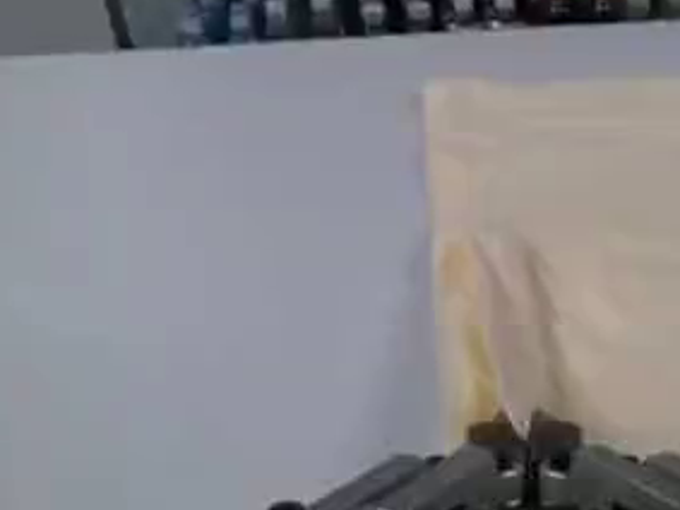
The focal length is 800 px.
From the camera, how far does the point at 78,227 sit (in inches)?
14.62

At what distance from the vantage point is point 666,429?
22.7 cm

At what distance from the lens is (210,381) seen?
0.903 ft

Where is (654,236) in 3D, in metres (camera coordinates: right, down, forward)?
(0.129, -0.007, 0.309)

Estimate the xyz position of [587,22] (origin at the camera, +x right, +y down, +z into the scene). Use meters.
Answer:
(0.407, -0.383, 1.253)

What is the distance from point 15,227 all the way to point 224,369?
0.496 feet

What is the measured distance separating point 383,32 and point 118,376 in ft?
3.61

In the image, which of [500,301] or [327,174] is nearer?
[500,301]

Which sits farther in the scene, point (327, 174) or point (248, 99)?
point (248, 99)

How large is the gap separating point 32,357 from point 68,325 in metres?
0.02

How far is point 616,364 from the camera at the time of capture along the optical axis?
0.25m

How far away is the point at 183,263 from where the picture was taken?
13.27 inches

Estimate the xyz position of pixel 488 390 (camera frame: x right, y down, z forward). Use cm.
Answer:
(4.7, 4.3, 24.8)

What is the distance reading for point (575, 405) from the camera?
24.1cm

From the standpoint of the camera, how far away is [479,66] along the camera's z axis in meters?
0.48

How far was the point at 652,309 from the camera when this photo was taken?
0.895ft

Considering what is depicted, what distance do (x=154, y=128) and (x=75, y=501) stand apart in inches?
10.02

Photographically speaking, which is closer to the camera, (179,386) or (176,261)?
(179,386)

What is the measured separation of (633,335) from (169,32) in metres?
1.20

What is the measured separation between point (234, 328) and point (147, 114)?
0.21 meters

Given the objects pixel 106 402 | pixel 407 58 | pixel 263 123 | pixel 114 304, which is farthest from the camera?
pixel 407 58

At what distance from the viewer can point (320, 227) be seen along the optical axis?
1.142ft

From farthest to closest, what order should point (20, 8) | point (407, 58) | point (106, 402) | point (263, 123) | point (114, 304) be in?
point (20, 8) > point (407, 58) > point (263, 123) > point (114, 304) > point (106, 402)
